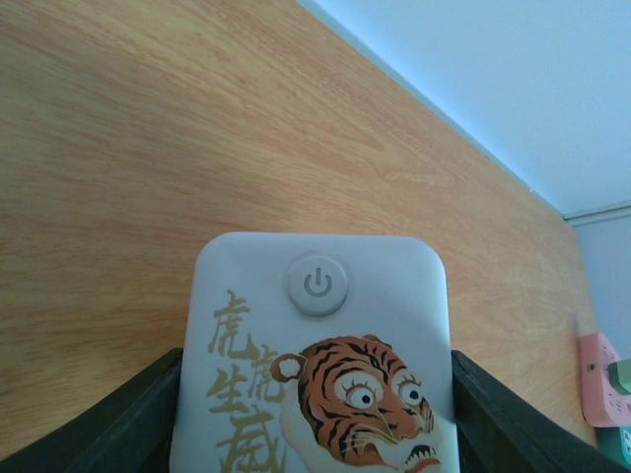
> Which is at less depth: the surface at (566, 378) or the surface at (457, 234)?
the surface at (457, 234)
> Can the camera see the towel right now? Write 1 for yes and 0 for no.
0
> Under 4 cm from the camera, the surface at (161, 421)? Write 1 for yes and 0 for no.
0
> Where in the image do you see the white tiger-print block, and how far from the camera (in centimeters)?
(321, 366), 7.8 cm
